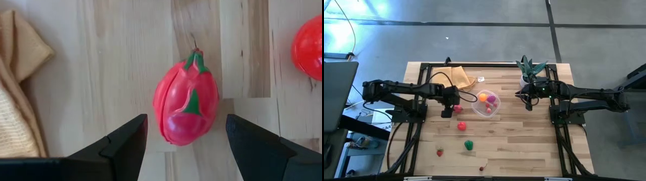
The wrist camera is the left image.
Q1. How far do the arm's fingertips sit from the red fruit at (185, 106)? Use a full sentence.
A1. Right now, the red fruit at (185, 106) is 1.1 cm from the gripper tips.

